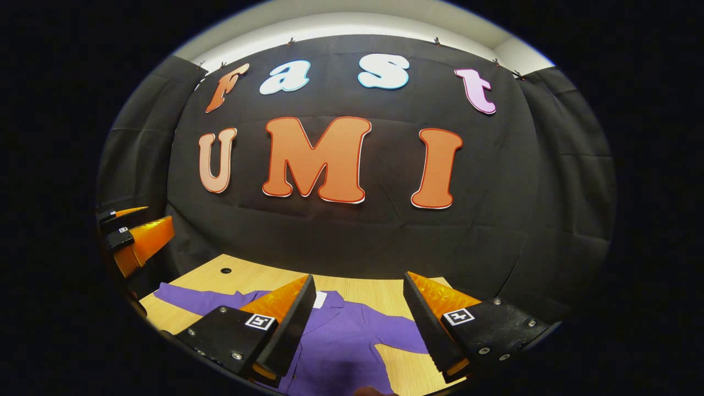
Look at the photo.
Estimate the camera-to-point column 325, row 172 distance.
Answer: 21 inches.
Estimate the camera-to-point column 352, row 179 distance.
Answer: 21 inches.
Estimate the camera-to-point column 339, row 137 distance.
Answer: 19 inches.
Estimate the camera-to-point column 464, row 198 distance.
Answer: 22 inches.
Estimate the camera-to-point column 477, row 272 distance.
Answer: 24 inches.
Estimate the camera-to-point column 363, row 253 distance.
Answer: 25 inches.
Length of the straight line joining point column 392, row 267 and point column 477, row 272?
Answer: 17 inches.
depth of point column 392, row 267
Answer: 26 inches.
